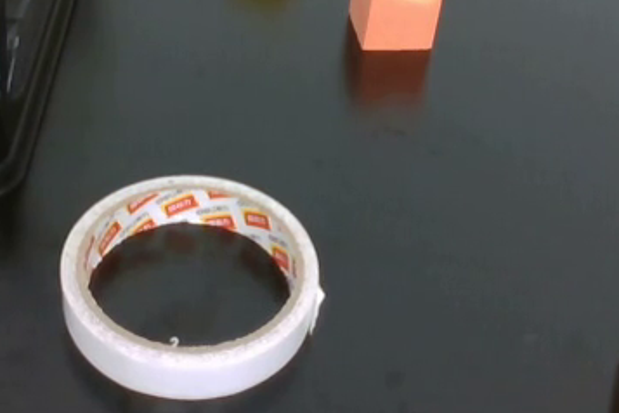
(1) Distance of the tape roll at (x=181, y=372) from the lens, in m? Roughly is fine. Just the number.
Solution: 0.35
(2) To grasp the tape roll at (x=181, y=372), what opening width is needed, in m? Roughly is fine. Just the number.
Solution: 0.09
